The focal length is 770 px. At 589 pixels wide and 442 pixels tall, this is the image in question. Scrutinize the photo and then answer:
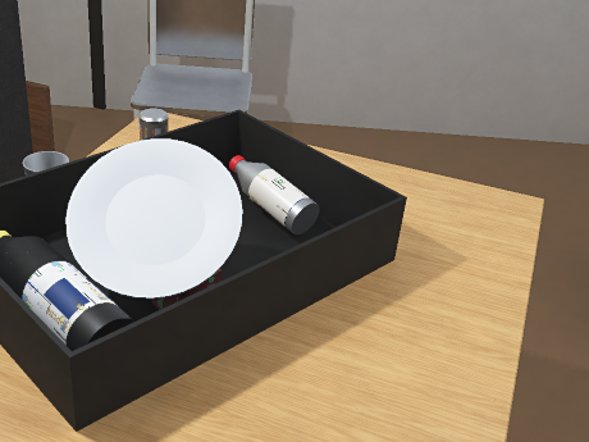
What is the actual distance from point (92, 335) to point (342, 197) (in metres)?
0.534

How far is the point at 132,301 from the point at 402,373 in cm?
39.9

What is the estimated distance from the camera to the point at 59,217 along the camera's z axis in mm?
1238

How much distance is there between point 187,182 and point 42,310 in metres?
0.280

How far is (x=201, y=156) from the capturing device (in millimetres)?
1123

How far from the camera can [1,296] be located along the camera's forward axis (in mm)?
942

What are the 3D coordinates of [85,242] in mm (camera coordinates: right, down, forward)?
(-295, 31, 1060)

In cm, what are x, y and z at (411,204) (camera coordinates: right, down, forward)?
(21.5, -3.1, 143.9)

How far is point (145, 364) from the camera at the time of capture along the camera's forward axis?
3.075ft

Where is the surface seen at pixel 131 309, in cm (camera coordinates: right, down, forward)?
(-23.7, 12.9, 109.9)

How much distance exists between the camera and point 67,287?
0.988 m

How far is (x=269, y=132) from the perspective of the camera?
1390 millimetres

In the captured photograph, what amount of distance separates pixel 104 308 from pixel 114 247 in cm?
13.0

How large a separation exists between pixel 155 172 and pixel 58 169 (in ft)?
0.608

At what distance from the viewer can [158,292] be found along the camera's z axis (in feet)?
3.369

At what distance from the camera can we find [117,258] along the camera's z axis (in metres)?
1.059

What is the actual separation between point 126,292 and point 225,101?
6.278 feet

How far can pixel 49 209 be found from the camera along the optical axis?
3.990ft
